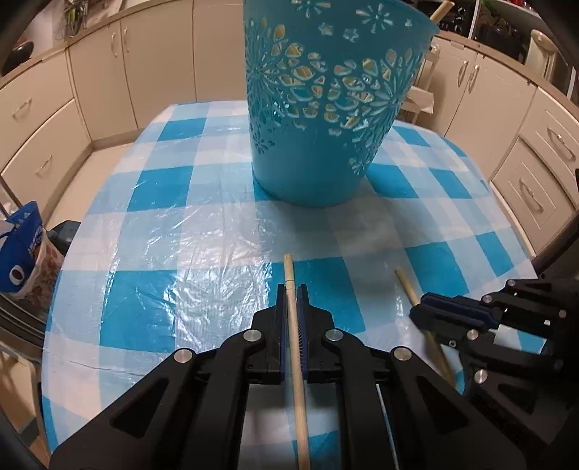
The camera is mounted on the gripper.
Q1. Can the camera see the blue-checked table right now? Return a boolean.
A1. True

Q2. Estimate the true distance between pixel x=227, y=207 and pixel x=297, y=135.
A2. 8.1 cm.

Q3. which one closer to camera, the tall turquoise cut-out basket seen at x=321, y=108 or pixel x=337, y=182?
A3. The tall turquoise cut-out basket seen at x=321, y=108.

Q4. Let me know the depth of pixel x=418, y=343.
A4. 12.0 cm.

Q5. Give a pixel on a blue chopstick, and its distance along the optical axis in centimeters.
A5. I don't see any blue chopstick in this image.

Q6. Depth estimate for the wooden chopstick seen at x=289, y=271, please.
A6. 13.7 cm.

